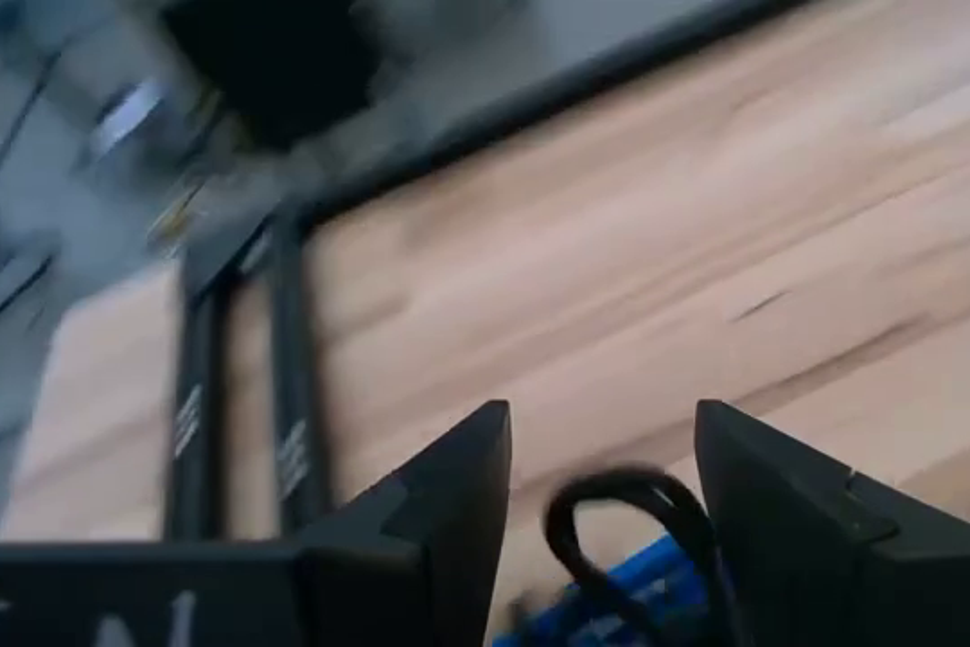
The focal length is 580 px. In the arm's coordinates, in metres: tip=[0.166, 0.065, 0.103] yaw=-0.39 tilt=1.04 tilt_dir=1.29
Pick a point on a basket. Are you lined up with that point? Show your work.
Basket: at (633, 586)
Spot straight below the gripper: (640, 546)
Gap right in the picture ≈ -0.003 m
Gap up in the picture ≈ -0.010 m
Picture right, in the arm's axes = (cos(yaw), sin(yaw)) = (cos(-0.39), sin(-0.39)) = (0.925, -0.380)
Picture up, in the arm's axes = (-sin(yaw), cos(yaw)) = (0.380, 0.925)
Move = gap right × picture right + gap up × picture up = -0.003 × (0.925, -0.380) + (-0.010) × (0.380, 0.925) = (-0.007, -0.008) m
New position = tip + move = (0.166, 0.065) + (-0.007, -0.008) = (0.159, 0.057) m
Length of the move = √((-0.007)² + (-0.008)²) = 0.011 m
Lined up (within 0.02 m)? 0.011 < 0.02, so yes
